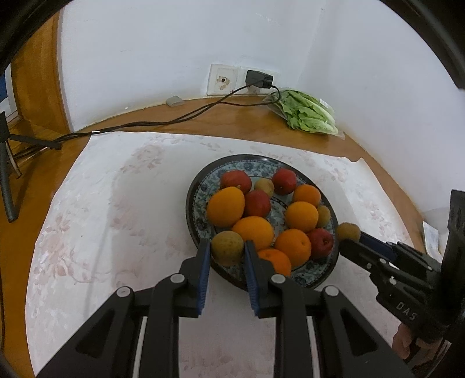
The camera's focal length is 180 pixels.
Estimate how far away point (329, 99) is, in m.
0.492
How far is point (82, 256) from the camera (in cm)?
11.8
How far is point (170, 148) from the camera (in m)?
0.238
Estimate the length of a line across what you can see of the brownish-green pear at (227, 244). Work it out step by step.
Real span ≈ 2.5 cm
Edge pixels: (227, 230), (227, 267)
Apparent span = 267 - 230 = 37 px
